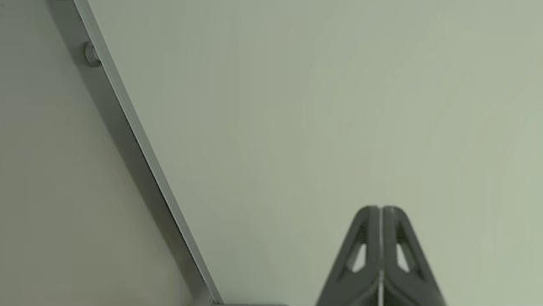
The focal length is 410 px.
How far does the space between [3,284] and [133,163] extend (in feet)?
0.990

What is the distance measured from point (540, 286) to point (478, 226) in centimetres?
19.7

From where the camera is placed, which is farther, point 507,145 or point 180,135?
point 180,135

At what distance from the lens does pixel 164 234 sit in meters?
0.885

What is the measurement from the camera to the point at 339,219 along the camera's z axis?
703 mm

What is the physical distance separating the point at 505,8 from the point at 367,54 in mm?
181

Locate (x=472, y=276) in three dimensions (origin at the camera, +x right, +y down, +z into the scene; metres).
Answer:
(0.374, 0.231, 0.690)

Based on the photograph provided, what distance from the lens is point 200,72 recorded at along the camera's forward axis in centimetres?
63.4

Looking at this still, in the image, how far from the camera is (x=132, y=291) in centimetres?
78.3

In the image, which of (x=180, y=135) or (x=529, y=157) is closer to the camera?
(x=529, y=157)

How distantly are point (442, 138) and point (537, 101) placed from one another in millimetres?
139

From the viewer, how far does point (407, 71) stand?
54.2 cm

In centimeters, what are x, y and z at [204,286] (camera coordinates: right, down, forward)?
(-15.6, 31.5, 99.5)

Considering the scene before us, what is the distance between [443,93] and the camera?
0.539 metres

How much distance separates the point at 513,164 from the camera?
555 millimetres

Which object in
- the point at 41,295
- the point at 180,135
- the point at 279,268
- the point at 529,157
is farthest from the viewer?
the point at 279,268

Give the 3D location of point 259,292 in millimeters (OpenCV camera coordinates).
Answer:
(-25, 291, 856)

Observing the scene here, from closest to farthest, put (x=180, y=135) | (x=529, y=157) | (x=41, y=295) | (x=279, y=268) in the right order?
(x=529, y=157), (x=41, y=295), (x=180, y=135), (x=279, y=268)

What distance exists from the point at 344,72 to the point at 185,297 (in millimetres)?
631

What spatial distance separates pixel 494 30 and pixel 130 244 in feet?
2.254

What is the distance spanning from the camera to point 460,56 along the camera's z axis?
0.508 m

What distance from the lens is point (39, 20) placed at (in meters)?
0.656
